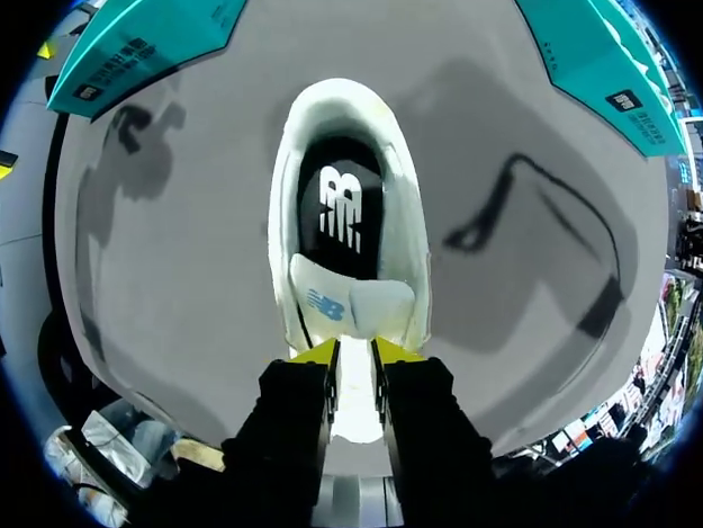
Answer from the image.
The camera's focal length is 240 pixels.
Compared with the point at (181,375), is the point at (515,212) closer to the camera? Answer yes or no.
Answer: yes
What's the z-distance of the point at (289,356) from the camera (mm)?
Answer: about 232 millimetres
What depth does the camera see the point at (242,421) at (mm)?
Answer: about 261 millimetres
